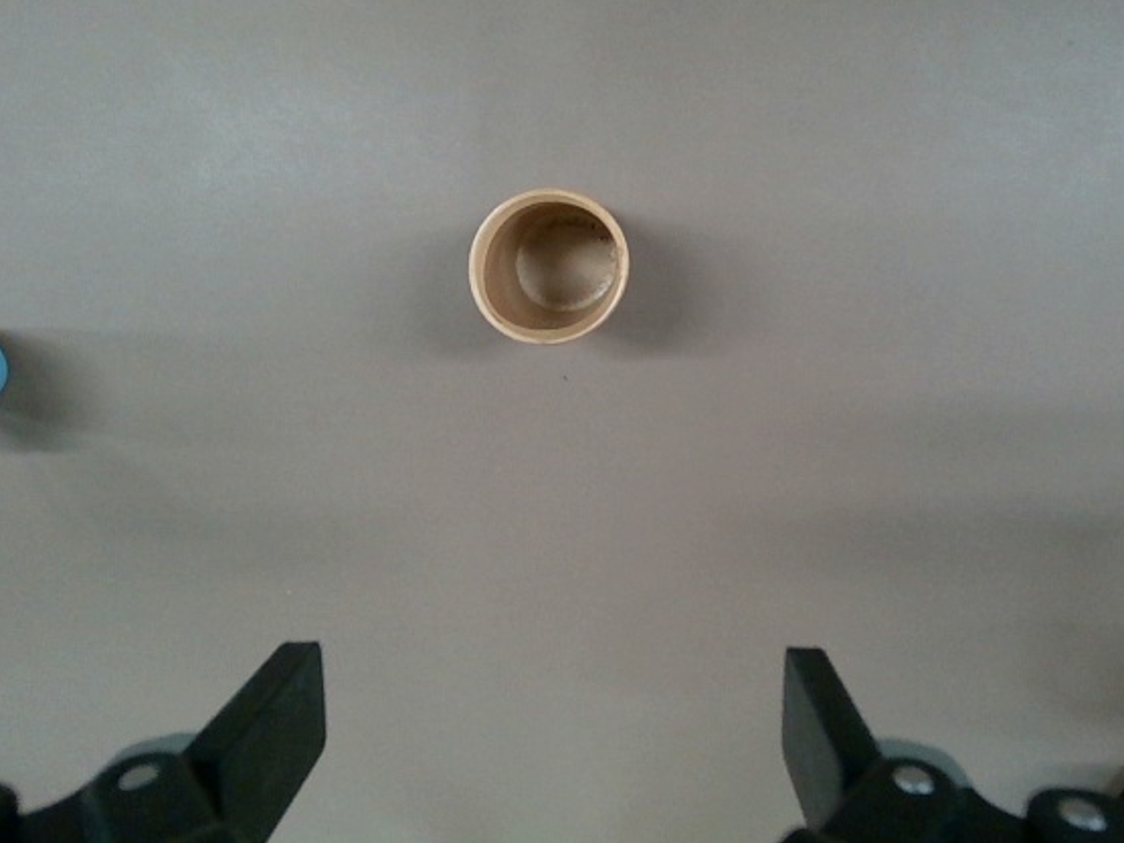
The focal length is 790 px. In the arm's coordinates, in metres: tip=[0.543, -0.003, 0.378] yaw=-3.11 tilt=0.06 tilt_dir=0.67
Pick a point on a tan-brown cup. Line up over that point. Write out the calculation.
Tan-brown cup: pixel (548, 255)
Going straight down, the gripper lands at: (619, 384)
Offset right in the picture ≈ -0.044 m
Offset up in the picture ≈ 0.087 m
Picture right, in the arm's axes = (cos(yaw), sin(yaw)) = (cos(-3.11), sin(-3.11)) = (-1.000, -0.032)
Picture up, in the arm's axes = (-sin(yaw), cos(yaw)) = (0.032, -1.000)
Move = offset right × picture right + offset up × picture up = -0.044 × (-1.000, -0.032) + 0.087 × (0.032, -1.000) = (0.047, -0.086) m
Target = tip + move = (0.543, -0.003) + (0.047, -0.086) = (0.590, -0.089) m
Length of the move = √(0.047² + (-0.086)²) = 0.098 m
Lined up before the move (within 0.02 m)? 0.098 ≥ 0.02, so no
